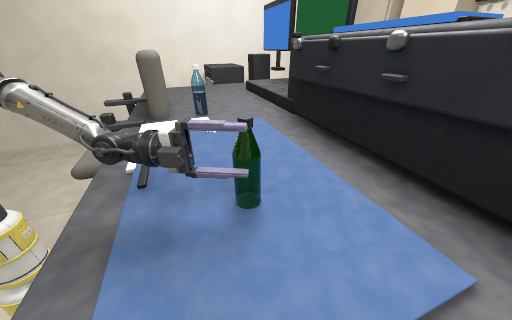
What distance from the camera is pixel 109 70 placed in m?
2.382

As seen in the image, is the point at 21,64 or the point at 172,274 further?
the point at 21,64

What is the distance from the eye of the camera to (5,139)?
7.645 feet

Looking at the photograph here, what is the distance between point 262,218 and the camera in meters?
0.428

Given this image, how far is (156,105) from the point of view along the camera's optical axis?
3.367 feet

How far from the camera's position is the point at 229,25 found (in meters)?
2.607

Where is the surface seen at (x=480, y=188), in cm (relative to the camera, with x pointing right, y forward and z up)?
(50.2, 44.9, -6.4)

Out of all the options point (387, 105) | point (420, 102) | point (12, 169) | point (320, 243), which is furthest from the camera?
point (12, 169)

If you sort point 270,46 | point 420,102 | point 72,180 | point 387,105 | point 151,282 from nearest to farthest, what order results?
point 151,282 < point 420,102 < point 387,105 < point 270,46 < point 72,180

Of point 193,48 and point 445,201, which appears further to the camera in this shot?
point 193,48

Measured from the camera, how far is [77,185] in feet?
6.013

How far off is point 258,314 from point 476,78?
57.2 centimetres

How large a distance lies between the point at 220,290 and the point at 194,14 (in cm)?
297.0

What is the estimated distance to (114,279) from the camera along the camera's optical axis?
0.317m

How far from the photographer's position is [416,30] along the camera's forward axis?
510 millimetres

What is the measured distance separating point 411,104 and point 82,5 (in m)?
3.048

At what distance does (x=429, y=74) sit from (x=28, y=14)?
326.8cm

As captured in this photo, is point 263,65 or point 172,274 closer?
point 172,274

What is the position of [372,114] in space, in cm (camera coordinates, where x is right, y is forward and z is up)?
(38.8, 66.9, 15.2)

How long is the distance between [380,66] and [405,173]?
0.322m

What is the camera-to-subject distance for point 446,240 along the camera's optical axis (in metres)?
0.395

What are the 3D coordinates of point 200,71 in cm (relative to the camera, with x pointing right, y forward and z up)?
(-75.5, 273.0, 120.4)

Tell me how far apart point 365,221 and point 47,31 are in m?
3.229
